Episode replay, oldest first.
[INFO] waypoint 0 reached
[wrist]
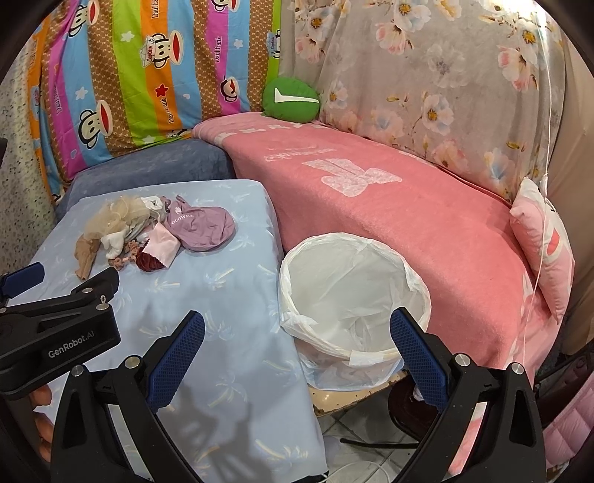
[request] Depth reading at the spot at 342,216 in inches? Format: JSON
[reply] {"estimate_in": 19.1}
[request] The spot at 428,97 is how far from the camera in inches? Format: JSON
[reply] {"estimate_in": 27.3}
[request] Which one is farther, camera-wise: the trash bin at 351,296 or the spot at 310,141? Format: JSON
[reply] {"estimate": "spot at 310,141"}
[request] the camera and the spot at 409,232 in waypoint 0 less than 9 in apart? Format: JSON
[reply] {"estimate": false}
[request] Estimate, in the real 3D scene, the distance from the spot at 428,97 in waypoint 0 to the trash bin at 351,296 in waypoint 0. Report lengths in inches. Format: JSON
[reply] {"estimate_in": 34.7}
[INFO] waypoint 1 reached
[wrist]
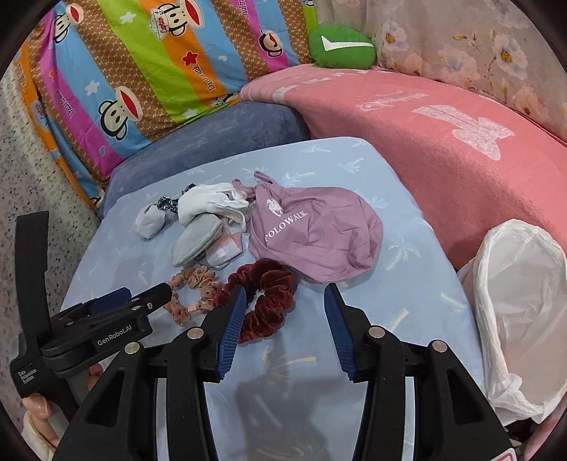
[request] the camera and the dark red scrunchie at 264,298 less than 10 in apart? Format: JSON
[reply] {"estimate": true}
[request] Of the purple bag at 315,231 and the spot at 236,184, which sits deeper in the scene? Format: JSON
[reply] {"estimate": "spot at 236,184"}
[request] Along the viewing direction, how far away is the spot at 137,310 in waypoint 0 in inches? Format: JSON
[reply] {"estimate_in": 10.7}
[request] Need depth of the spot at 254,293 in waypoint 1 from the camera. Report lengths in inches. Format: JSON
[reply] {"estimate_in": 8.2}
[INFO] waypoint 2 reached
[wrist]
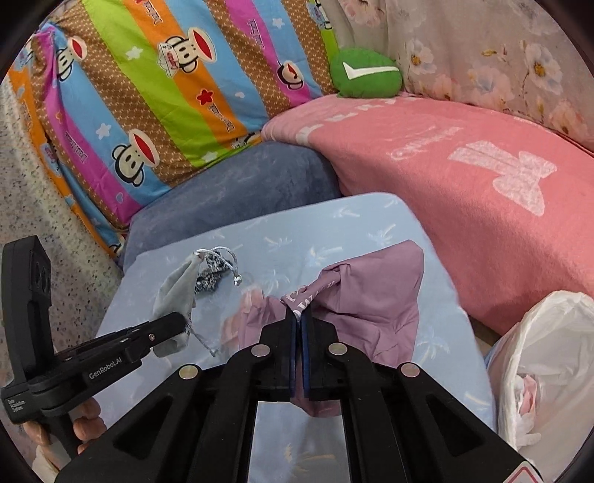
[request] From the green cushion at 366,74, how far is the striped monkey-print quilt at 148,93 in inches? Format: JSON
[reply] {"estimate_in": 36.7}
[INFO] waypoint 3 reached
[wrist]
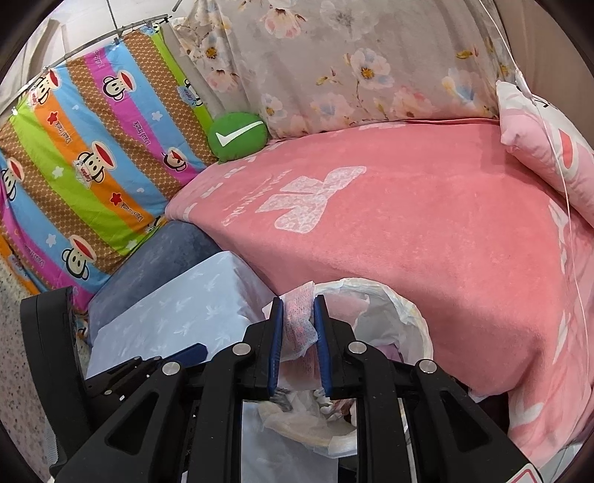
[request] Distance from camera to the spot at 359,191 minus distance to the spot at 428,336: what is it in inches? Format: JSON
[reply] {"estimate_in": 10.0}
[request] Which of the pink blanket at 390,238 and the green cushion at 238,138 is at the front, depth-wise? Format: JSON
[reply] {"estimate": "pink blanket"}
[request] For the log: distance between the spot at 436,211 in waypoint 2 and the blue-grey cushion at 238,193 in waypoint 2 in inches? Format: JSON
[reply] {"estimate_in": 20.1}
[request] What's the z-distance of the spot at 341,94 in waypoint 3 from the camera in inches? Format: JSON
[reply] {"estimate_in": 30.2}
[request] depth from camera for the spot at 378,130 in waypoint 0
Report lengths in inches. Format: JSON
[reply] {"estimate_in": 39.3}
